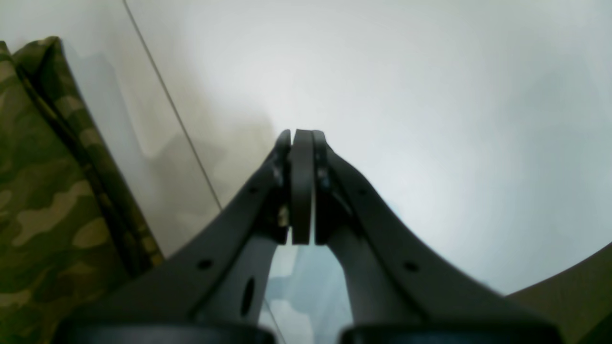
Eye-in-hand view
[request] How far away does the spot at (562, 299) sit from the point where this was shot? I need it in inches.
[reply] 6.7 in.
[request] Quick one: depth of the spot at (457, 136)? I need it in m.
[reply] Estimated at 0.169 m.
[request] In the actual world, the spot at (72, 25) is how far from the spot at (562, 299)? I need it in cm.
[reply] That's roughly 37.8 cm.
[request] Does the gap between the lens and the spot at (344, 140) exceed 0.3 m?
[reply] Nope.
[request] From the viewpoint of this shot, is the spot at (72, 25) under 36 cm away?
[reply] Yep.
